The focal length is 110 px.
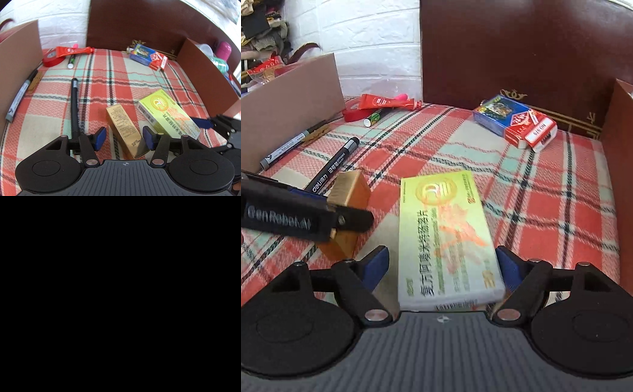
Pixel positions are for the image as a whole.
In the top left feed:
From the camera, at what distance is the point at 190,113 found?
225 millimetres

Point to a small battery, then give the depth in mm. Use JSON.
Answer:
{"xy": [71, 61], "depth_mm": 234}

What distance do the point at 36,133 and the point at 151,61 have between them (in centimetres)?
31.3

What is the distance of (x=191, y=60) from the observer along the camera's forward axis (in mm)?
319

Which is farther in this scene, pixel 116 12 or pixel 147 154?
pixel 116 12

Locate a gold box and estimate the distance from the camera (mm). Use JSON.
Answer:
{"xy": [124, 130], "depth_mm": 141}

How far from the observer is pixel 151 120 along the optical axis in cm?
18.1

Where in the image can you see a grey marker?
(19, 97)

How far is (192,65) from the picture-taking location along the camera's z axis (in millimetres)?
318

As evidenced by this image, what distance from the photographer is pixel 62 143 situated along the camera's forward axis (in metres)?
0.078

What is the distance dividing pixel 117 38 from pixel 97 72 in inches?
7.02

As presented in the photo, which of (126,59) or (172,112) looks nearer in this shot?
(172,112)

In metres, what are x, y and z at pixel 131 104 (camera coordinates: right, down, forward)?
(0.012, 0.004, 0.206)

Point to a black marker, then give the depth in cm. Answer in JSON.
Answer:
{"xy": [74, 106], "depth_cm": 16.4}

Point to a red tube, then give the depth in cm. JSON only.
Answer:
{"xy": [74, 50], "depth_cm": 25.4}

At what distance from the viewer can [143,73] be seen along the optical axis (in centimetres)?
27.9

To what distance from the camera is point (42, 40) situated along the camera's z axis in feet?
0.956

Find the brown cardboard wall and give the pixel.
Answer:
(16, 67)

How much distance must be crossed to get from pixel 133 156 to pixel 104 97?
0.118m

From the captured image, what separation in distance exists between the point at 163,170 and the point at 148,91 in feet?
0.653

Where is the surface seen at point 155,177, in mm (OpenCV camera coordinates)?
(16, 39, 48)

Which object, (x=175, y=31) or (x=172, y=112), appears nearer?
(x=172, y=112)

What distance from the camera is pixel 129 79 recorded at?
250mm
